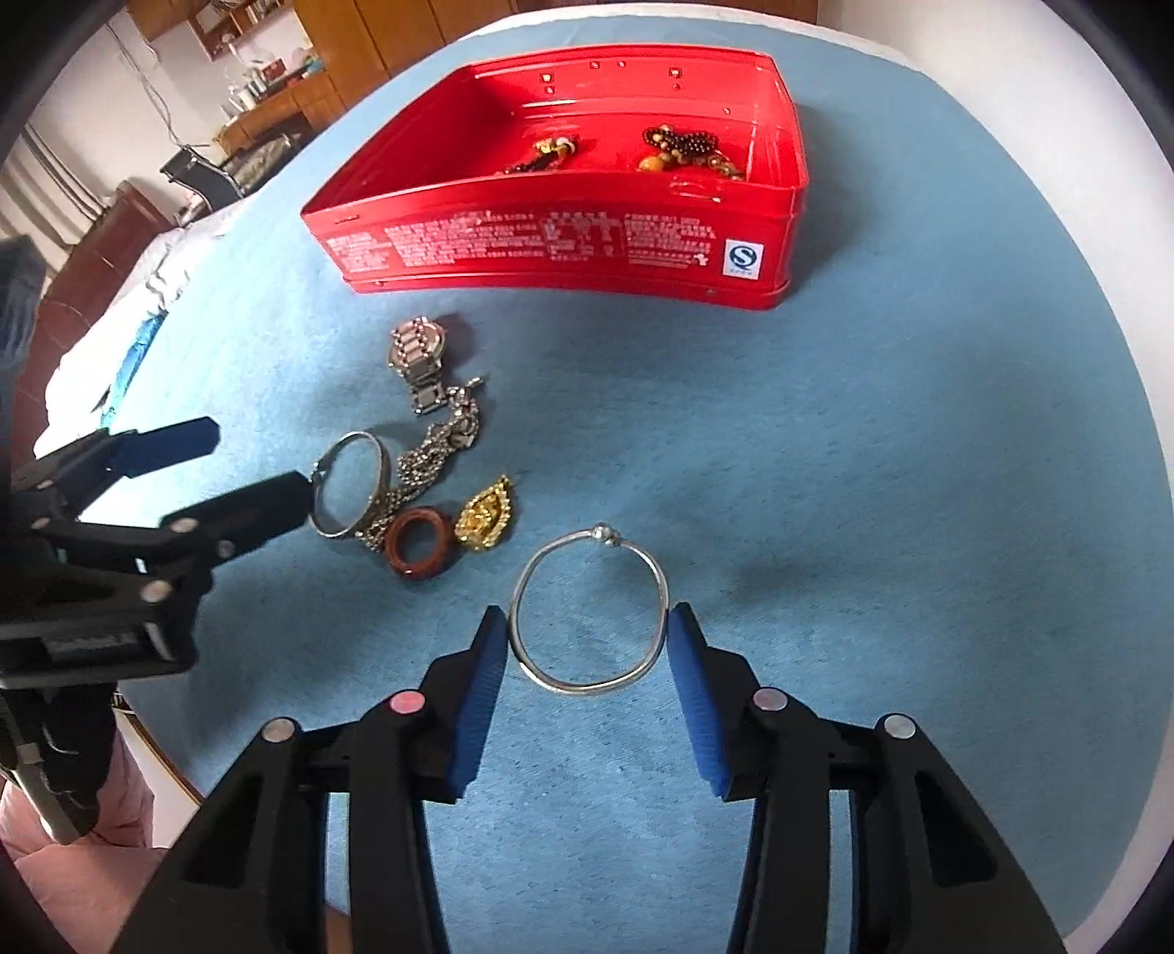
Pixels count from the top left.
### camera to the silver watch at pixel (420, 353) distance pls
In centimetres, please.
18 centimetres

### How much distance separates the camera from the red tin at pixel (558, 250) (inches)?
7 inches

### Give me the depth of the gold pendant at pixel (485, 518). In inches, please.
6 inches

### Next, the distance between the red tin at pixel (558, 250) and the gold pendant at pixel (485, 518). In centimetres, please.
12 centimetres

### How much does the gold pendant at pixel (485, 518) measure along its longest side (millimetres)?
30 millimetres

